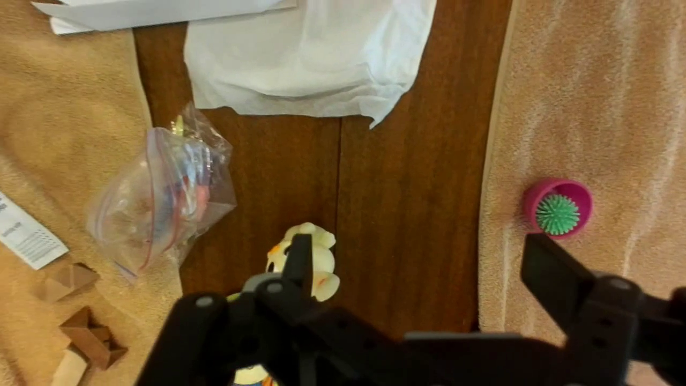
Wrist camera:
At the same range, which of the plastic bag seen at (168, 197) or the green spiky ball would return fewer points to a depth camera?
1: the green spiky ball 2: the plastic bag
1
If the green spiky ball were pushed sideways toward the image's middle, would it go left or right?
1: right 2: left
2
